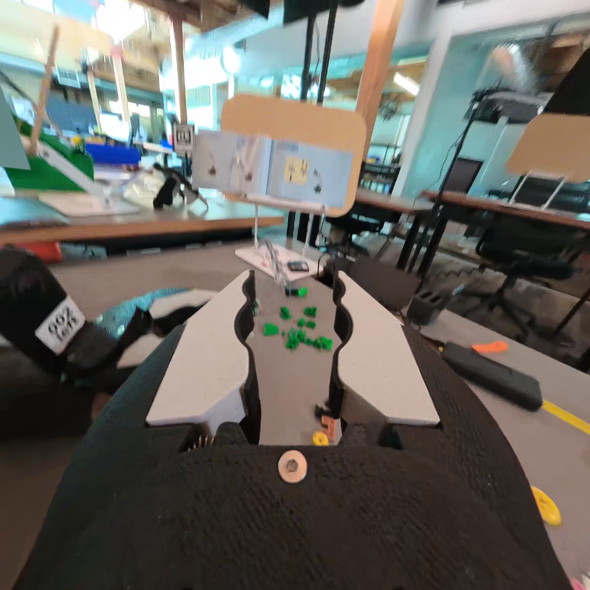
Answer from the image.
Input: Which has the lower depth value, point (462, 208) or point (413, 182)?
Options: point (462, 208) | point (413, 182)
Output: point (462, 208)
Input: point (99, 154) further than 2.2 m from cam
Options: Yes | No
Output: No
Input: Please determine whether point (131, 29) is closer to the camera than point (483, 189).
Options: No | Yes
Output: No
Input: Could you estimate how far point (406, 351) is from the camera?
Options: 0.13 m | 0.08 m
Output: 0.08 m
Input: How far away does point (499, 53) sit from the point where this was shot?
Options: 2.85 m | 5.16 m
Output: 2.85 m
